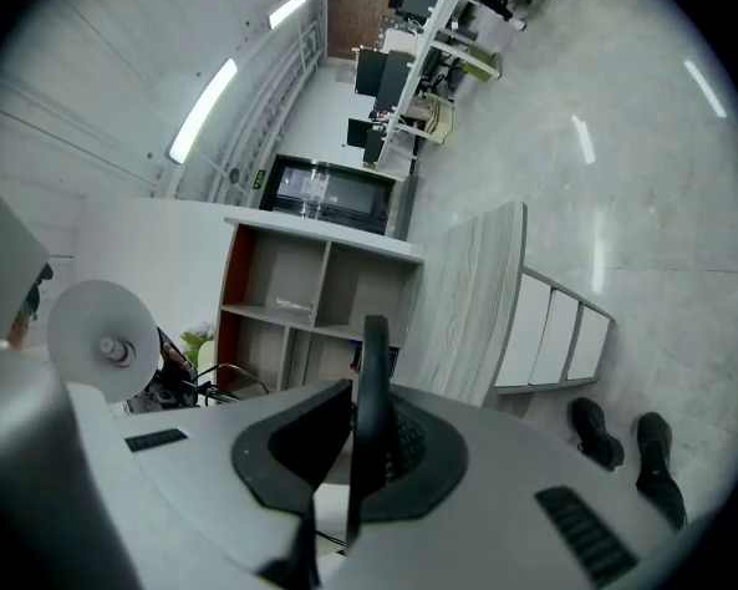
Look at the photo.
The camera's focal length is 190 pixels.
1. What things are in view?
Shelves, drawers, ceiling lights, monitors, desks, black shoes, a white cone-shaped object
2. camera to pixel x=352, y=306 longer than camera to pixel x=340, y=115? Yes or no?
No.
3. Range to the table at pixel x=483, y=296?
28 centimeters.
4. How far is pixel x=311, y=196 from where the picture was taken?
308 centimeters.
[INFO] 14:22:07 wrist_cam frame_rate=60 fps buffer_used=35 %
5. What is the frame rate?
60 fps
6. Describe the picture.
A tilted, wide-angle view of an office with an open shelf unit, a wood-grain surface with white drawers, desks with monitors, and a grey and black device in the foreground.
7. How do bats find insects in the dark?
Many bats use echolocation, making high-pitched calls and listening for the echoes.
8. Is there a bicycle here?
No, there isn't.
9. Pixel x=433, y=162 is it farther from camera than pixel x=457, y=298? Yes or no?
Yes.
